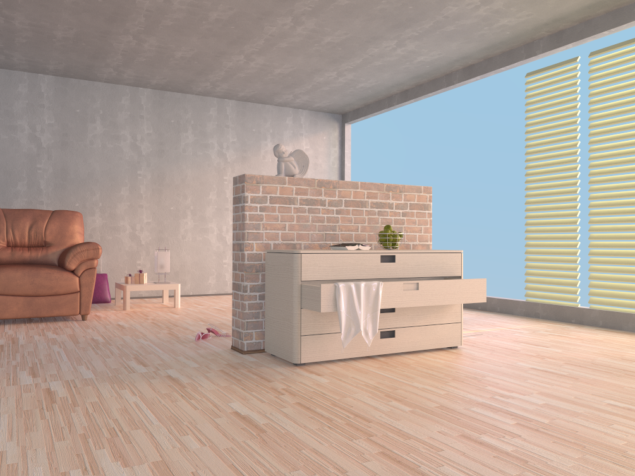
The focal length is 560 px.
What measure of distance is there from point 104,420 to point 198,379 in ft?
2.15

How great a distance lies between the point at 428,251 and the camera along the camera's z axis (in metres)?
3.36

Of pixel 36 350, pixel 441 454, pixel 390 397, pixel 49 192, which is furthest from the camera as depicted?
pixel 49 192

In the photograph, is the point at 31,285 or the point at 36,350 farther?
the point at 31,285

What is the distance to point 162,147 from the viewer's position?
6678 millimetres

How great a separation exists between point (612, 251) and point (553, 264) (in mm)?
562

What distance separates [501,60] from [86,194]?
459 cm

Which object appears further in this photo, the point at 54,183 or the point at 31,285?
the point at 54,183

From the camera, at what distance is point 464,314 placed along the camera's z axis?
17.0 feet

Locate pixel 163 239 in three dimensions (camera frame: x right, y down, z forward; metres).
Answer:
(-1.84, 0.02, 6.67)

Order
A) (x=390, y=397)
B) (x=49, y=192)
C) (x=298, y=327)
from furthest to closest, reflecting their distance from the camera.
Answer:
(x=49, y=192) → (x=298, y=327) → (x=390, y=397)

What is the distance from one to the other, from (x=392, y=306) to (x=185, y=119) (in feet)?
15.4

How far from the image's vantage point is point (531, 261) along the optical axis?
198 inches

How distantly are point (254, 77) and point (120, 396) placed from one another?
4506 millimetres

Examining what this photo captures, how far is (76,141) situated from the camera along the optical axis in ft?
20.4

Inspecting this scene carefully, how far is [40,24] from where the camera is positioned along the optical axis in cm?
467

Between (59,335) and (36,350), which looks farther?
(59,335)

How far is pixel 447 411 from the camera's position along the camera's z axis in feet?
7.12

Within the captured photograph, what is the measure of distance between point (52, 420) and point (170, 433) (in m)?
0.48

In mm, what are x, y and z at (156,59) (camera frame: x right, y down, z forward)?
(-1598, -1770, 5557)

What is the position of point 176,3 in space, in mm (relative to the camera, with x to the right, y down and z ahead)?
(-1070, -1782, 4254)

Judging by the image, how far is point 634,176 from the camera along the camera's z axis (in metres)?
4.23

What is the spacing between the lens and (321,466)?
163cm
